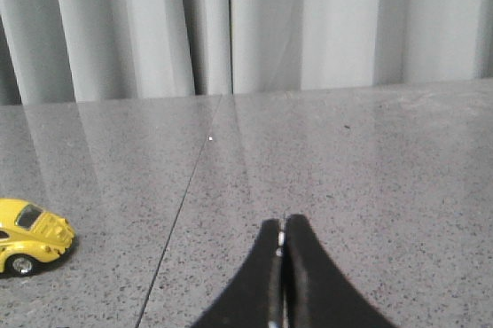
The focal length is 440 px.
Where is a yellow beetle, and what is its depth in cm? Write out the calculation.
Pixel: (36, 236)
Edge pixels: (37, 206), (37, 269)
Apparent span = 269 - 206 = 63 px
True span ~ 4.2 cm
Depth = focal length * true span / apparent span = 440 * 4.2 / 63 = 29.3 cm
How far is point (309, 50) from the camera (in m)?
0.708
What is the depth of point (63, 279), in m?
0.278
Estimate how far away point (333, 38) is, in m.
0.692
